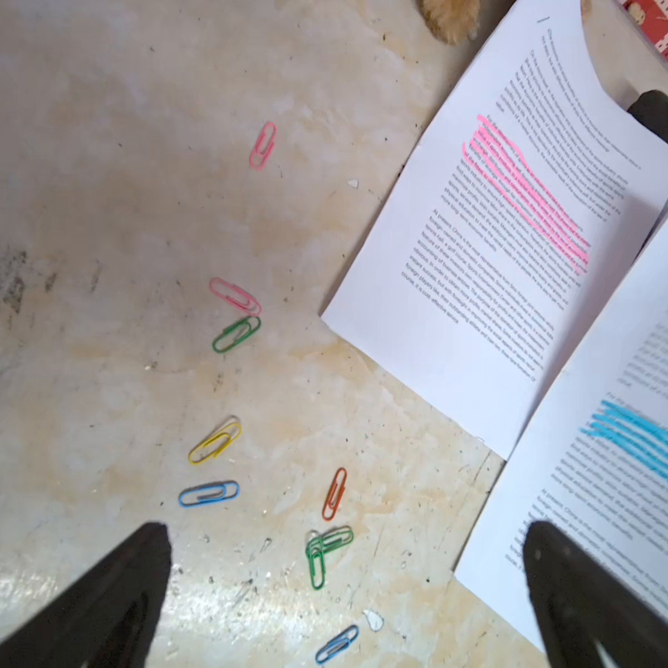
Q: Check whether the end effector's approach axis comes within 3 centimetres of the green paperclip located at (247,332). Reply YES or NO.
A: NO.
